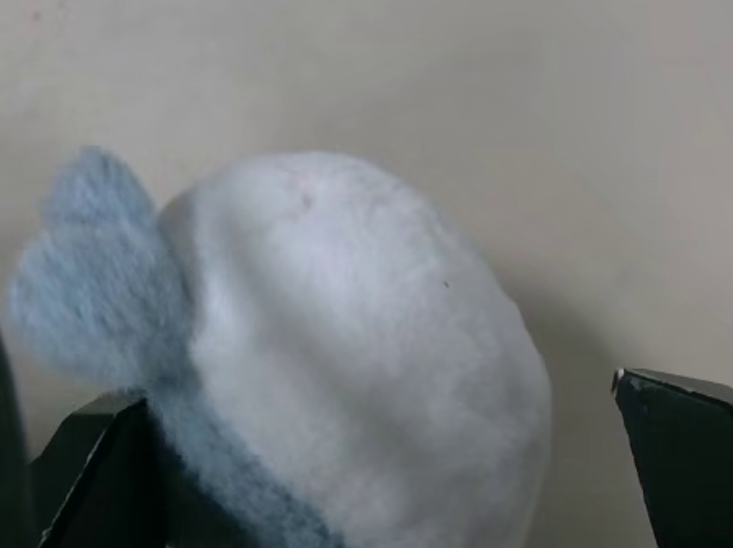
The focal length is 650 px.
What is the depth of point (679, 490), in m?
0.084
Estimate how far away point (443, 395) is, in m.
0.078
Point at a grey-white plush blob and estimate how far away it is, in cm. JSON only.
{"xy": [337, 393], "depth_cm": 7.4}
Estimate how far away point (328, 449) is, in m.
0.072
